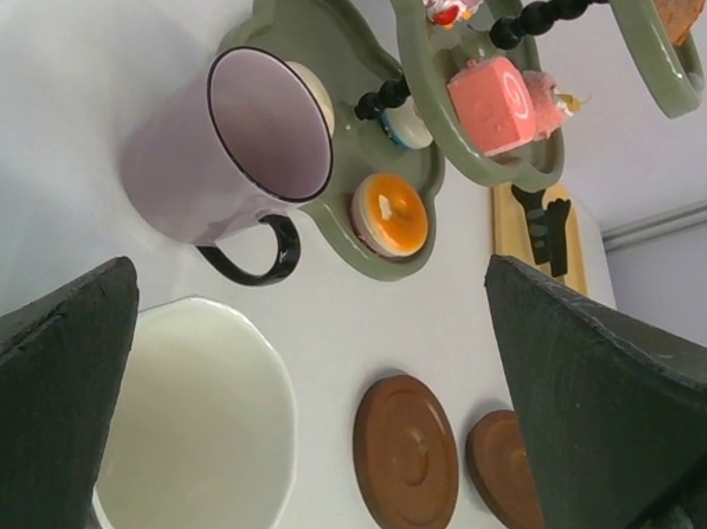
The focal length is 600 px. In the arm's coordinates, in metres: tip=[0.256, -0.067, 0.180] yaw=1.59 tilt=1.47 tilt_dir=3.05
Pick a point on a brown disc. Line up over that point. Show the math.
Brown disc: pixel (403, 438)
Where the gripper would land: (17, 388)
Gap right in the picture ≈ 0.264 m
Gap up in the picture ≈ 0.009 m (measured in the arm's xy plane; from this camera angle, the point appears below the landing spot)
Picture right, in the arm's axes = (cos(yaw), sin(yaw)) = (cos(1.59), sin(1.59)) = (-0.019, 1.000)
Picture up, in the arm's axes = (-sin(yaw), cos(yaw)) = (-1.000, -0.019)
Move = gap right × picture right + gap up × picture up = 0.264 × (-0.019, 1.000) + 0.009 × (-1.000, -0.019) = (-0.014, 0.264) m
Goal = tip + move = (0.256, -0.067) + (-0.014, 0.264) = (0.242, 0.197) m
Length of the move = √((-0.014)² + 0.264²) = 0.264 m
Lined up before the move (within 0.02 m)? 0.264 ≥ 0.02, so no
